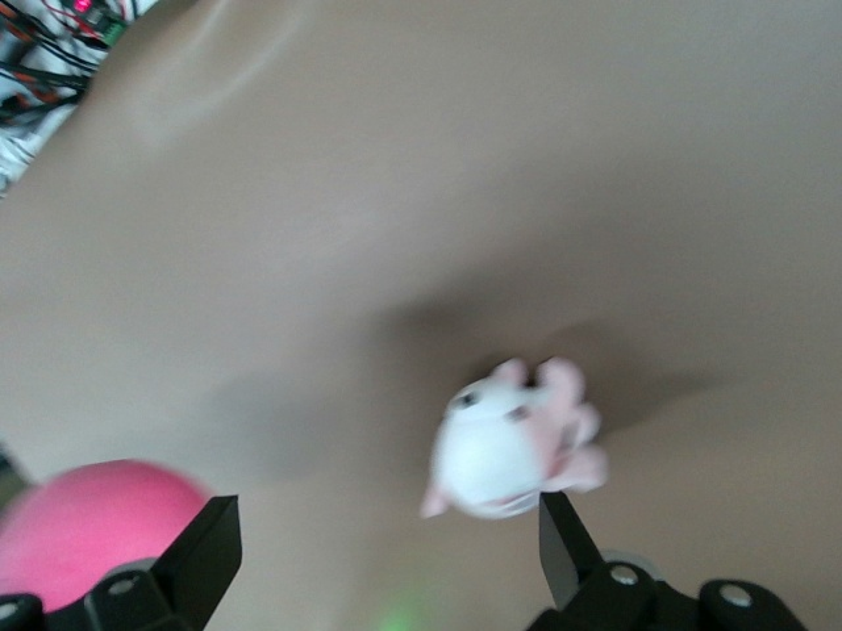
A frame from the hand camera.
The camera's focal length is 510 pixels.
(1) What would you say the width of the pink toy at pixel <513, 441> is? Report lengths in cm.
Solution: 11 cm
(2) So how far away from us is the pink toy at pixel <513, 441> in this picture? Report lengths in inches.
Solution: 16 in
